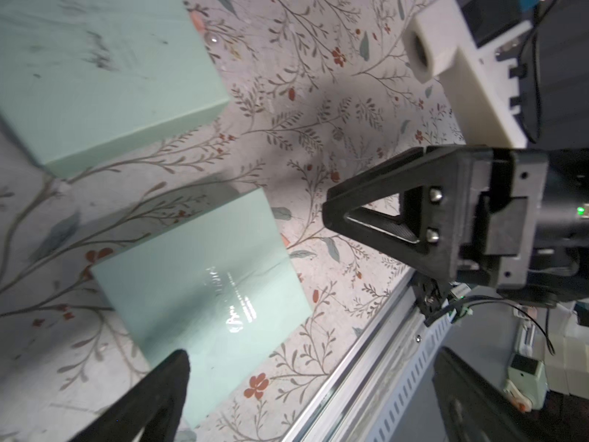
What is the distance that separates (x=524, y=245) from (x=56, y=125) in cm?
20.5

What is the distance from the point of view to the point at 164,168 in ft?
0.526

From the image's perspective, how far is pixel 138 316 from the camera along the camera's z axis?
120 millimetres

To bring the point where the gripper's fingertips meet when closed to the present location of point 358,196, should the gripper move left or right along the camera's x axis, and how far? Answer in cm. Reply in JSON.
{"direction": "right", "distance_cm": 2.9}

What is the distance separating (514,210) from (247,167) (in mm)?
163

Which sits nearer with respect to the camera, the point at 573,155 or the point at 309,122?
the point at 573,155

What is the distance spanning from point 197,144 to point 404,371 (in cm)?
32.6

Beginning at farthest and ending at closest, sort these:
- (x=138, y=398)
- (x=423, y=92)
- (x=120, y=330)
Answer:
(x=423, y=92), (x=120, y=330), (x=138, y=398)

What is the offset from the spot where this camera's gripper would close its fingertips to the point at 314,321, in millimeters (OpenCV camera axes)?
(13, 34, 129)

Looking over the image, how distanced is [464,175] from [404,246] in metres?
0.046

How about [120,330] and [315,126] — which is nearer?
[120,330]

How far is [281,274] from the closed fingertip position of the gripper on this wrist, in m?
0.072

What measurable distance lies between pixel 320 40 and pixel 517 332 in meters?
0.753

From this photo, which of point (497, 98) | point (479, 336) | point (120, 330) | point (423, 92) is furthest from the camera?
point (479, 336)

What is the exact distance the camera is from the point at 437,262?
0.125m

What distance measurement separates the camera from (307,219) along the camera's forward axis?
8.80 inches

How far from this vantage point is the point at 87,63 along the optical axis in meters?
0.113

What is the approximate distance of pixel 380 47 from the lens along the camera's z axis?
29.5 cm

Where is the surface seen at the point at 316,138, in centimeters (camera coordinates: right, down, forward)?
(2.1, -7.2, 23.2)

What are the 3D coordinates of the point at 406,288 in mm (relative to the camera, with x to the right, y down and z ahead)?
(145, 82, 312)

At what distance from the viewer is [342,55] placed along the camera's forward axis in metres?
0.255

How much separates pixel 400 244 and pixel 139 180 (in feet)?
0.514

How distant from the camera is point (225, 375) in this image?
0.466 ft

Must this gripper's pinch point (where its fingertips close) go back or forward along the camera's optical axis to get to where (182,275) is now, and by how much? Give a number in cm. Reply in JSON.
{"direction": "forward", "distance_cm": 3.5}

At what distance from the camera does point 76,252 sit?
5.36 inches

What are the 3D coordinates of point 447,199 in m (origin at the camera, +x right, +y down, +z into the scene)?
(0.073, -0.009, 0.113)

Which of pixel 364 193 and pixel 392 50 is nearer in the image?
pixel 364 193
